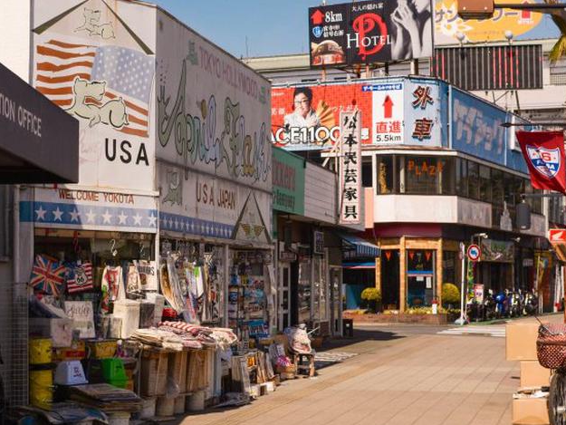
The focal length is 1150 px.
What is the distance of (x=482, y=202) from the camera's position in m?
55.0

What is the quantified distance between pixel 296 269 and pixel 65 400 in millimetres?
15935

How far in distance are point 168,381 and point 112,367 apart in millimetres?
1482

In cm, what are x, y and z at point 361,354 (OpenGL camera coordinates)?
(198, -357, -2882)

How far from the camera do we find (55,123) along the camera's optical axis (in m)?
12.4

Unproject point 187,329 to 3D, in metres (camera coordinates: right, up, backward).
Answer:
(-1.37, -1.68, -16.51)

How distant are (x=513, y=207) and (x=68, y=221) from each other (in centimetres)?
4685

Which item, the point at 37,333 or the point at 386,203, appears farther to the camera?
the point at 386,203

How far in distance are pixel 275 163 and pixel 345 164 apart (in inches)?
329

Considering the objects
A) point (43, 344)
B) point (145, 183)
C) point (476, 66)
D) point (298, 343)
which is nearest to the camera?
point (43, 344)

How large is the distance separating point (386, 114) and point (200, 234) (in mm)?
31461

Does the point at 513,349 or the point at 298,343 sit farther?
the point at 298,343

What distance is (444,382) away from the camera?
2141cm

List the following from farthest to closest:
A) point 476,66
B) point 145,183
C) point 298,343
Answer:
point 476,66, point 298,343, point 145,183

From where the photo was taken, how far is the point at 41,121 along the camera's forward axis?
11.8 meters

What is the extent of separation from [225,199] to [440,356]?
9929mm

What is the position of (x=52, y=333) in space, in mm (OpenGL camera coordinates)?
(-2845, -1501, -14195)

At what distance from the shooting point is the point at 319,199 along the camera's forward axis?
29.4m

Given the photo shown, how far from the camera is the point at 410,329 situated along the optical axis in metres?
43.1

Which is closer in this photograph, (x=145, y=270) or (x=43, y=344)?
(x=43, y=344)

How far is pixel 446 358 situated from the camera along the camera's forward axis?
2792 centimetres

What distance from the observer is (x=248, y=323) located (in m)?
22.5

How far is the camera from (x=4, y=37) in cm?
1605
